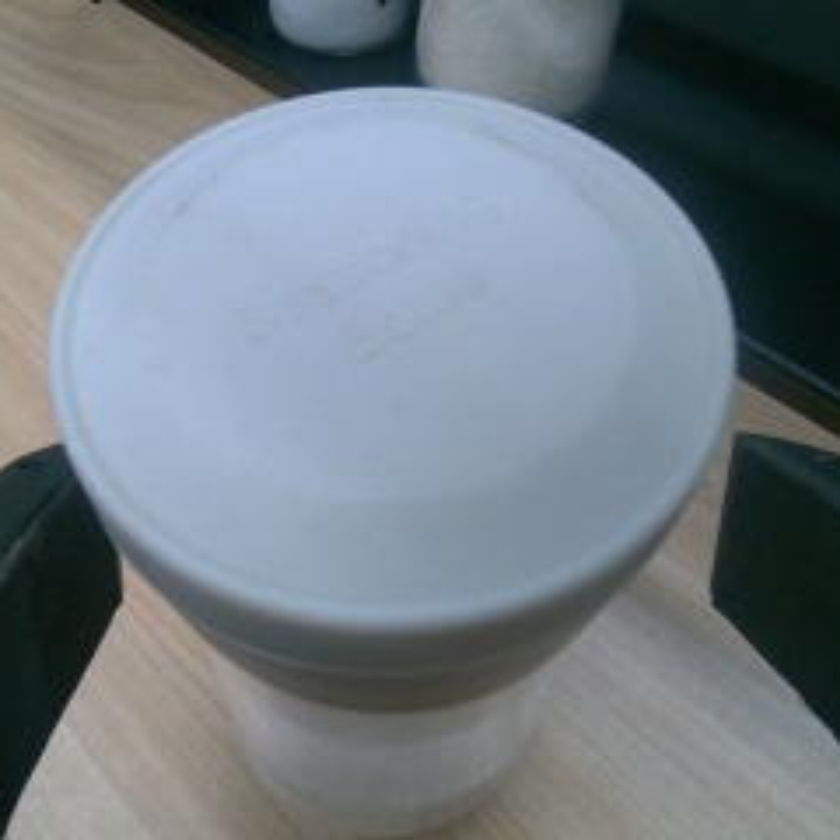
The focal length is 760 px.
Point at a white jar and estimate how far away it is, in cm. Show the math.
Location: (519, 50)
Endpoints: (418, 59), (607, 59)
Size in pixels = 607 - 418 = 189 px
True size ≈ 6.0 cm
Distance = focal length × true size / size in pixels = 760 × 6.0 / 189 = 24.1 cm
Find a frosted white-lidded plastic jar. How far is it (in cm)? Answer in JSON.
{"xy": [390, 344], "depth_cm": 9.0}
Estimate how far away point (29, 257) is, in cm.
25.8
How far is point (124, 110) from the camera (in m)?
0.296
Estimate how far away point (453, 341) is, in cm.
9.0
